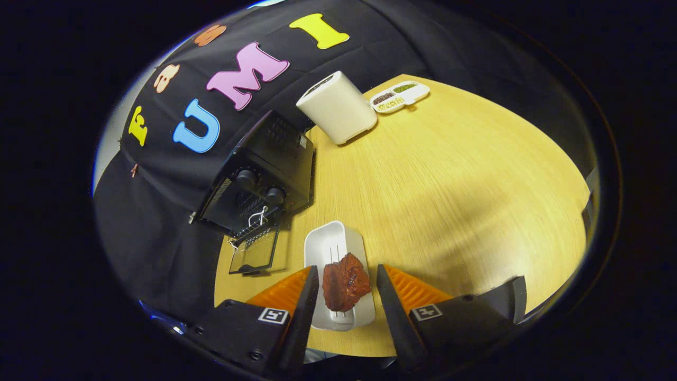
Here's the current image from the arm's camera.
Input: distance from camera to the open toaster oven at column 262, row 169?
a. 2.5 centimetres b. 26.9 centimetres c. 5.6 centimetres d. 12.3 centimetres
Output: b
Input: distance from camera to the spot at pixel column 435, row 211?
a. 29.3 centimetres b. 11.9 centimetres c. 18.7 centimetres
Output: c
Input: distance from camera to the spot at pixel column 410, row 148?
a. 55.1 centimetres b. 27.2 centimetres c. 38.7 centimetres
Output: b
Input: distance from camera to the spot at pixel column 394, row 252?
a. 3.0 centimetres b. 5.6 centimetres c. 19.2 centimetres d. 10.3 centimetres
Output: c
